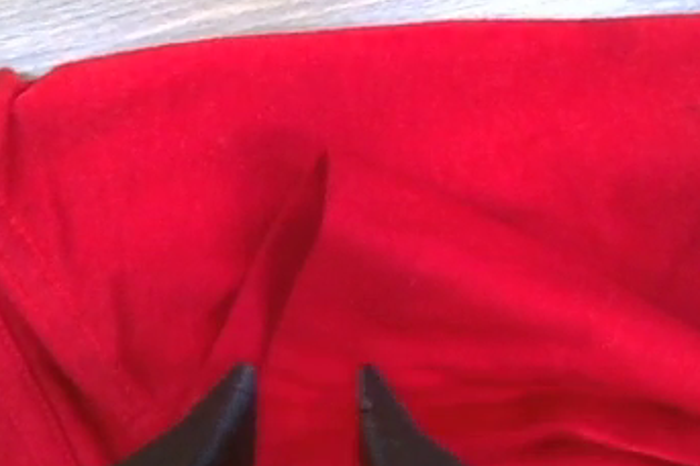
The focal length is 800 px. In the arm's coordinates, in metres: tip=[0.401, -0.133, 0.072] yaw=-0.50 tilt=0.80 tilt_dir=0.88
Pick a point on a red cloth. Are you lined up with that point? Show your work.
Red cloth: at (660, 262)
Spot straight below the gripper: (274, 343)
Gap right in the image: about 0.104 m
Gap up in the image: about 0.017 m
Image right, in the arm's axes = (cos(yaw), sin(yaw)) = (cos(-0.50), sin(-0.50)) = (0.878, -0.479)
Image up, in the arm's axes = (-sin(yaw), cos(yaw)) = (0.479, 0.878)
Move = gap right * image right + gap up * image up = 0.104 * (0.878, -0.479) + 0.017 * (0.479, 0.878) = (0.099, -0.035) m
Target = tip + move = (0.401, -0.133) + (0.099, -0.035) = (0.500, -0.168) m
Distance to move = sqrt(0.099^2 + (-0.035)^2) = 0.105 m
Lined up (within 0.02 m)? 0.105 >= 0.02, so no
